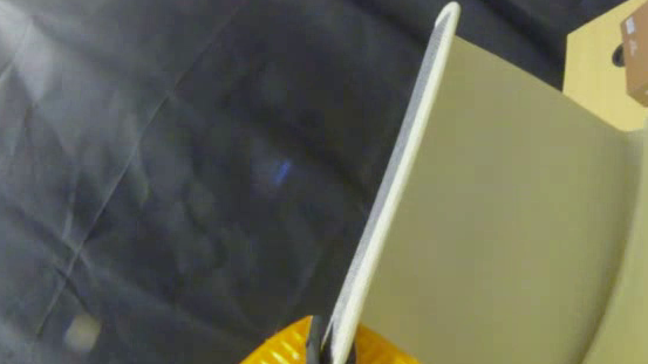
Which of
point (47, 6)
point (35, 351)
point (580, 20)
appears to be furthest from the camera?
point (580, 20)

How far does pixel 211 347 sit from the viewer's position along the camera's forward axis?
0.55m

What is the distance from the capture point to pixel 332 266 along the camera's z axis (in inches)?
23.50

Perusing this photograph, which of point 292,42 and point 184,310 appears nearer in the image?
point 184,310

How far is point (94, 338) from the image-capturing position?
51.9 cm

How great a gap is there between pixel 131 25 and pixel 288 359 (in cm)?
71.8

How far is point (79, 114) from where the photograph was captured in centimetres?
56.4

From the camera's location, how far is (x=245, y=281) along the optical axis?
1.885 feet

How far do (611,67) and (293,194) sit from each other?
59.4 cm

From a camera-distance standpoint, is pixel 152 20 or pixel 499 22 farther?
pixel 499 22

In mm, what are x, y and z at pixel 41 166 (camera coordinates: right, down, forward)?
(-497, -26, 544)

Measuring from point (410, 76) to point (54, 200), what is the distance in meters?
0.69

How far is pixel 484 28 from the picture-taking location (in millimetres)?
712

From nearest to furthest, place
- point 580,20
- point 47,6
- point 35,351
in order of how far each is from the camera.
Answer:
1. point 35,351
2. point 47,6
3. point 580,20

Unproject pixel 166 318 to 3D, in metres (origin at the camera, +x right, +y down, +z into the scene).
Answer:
(-0.253, 0.254, 0.547)

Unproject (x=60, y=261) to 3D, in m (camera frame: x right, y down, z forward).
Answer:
(-0.448, 0.159, 0.530)

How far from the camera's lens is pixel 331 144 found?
62.5cm

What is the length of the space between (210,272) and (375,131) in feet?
1.24

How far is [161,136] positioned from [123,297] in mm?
310

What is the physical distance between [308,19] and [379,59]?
157 millimetres

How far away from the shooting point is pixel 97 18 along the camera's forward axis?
587mm

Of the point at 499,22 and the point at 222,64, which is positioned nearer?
the point at 222,64

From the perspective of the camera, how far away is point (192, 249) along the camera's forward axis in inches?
22.38
